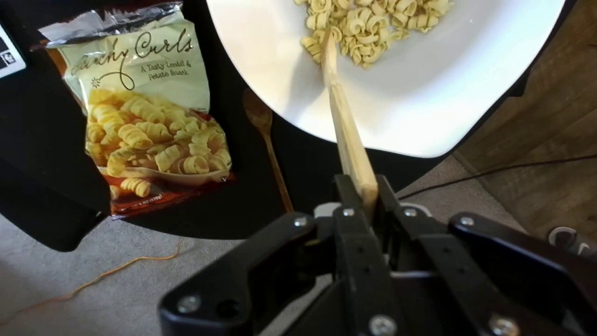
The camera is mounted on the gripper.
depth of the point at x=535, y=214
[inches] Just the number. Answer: 51.4
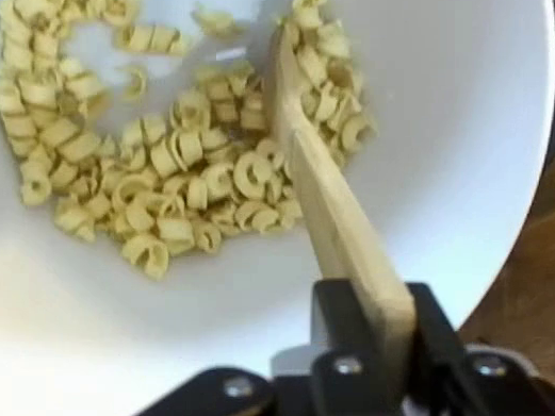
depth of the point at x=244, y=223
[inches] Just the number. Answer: 15.3
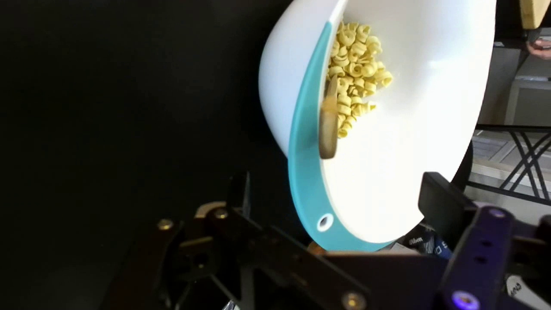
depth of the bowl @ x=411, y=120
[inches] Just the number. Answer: 16.2
